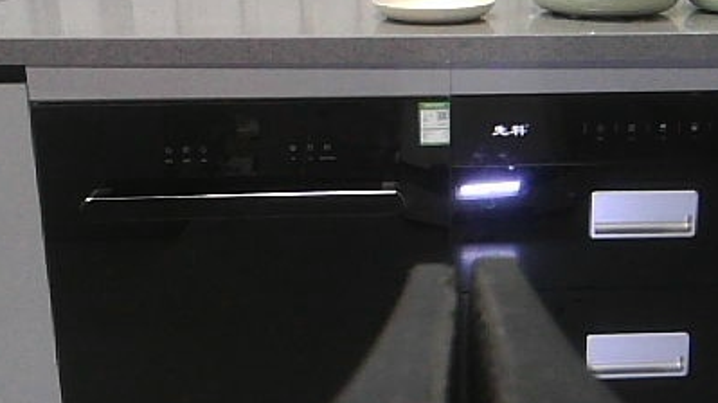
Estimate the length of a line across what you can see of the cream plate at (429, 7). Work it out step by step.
Physical span ≈ 17.4 cm
Endpoints: (376, 7), (492, 7)
Apparent span = 492 - 376 = 116 px
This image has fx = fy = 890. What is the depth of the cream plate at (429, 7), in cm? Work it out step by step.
Depth = focal length × physical span / apparent span = 890 × 17.4 / 116 = 133.5 cm
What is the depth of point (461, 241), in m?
1.324
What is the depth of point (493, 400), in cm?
8.9
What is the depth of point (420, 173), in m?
1.293
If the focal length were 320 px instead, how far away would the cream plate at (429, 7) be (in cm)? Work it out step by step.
Depth = focal length × physical span / apparent span = 320 × 17.4 / 116 = 48.0 cm
